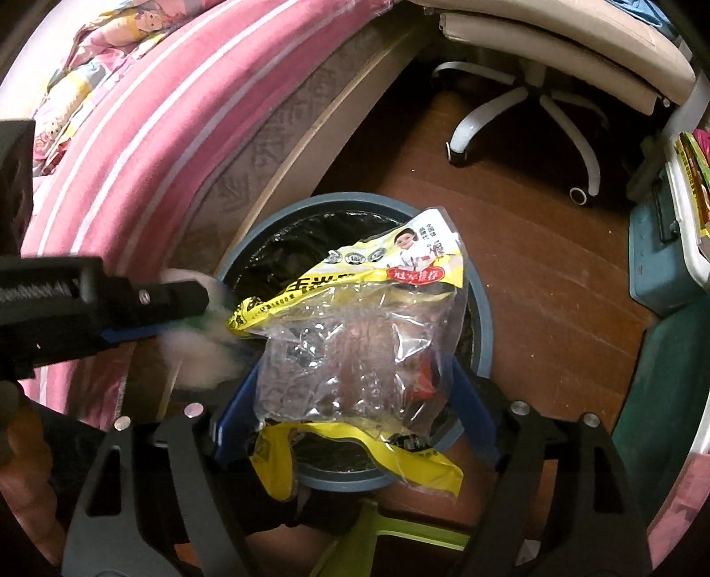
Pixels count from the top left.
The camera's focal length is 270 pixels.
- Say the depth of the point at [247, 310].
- The camera is separated from the point at [247, 310] by 117 millimeters.
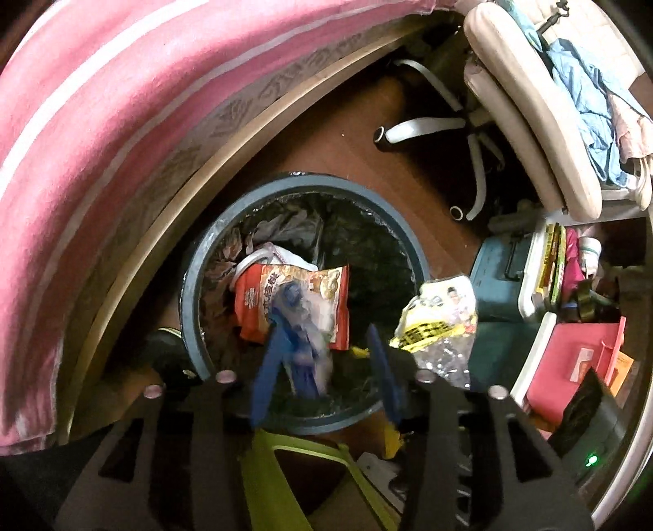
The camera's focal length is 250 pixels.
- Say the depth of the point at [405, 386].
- The camera is separated from the point at [405, 386] by 76 millimeters.
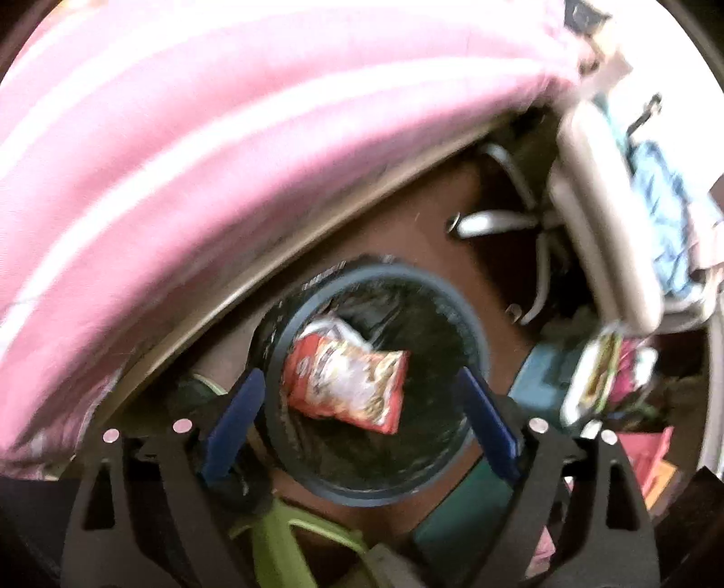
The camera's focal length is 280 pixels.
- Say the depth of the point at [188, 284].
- The camera is separated from the point at [188, 284] by 144 millimeters.
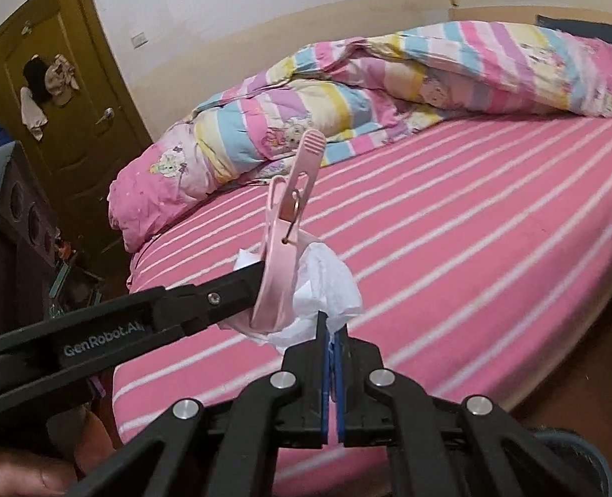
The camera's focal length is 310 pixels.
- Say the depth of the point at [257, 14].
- The camera is separated from the point at [257, 14] by 1430 millimeters.
